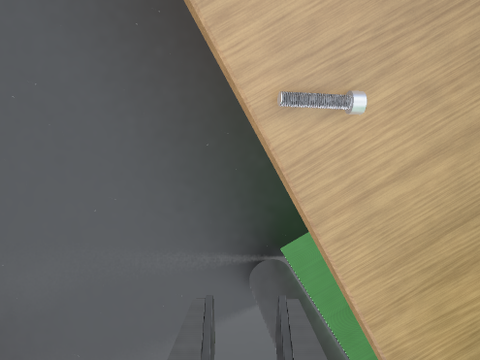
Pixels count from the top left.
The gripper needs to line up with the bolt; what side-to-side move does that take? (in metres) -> right: 0.044 metres
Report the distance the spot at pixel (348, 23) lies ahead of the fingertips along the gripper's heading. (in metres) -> roughly 0.162 metres
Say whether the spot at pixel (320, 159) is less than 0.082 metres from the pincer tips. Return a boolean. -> false
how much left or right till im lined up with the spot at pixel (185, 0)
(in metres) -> left: 0.029 metres
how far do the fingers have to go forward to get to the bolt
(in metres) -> roughly 0.139 metres
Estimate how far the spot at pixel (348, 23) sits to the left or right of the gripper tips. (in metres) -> right: 0.055 metres
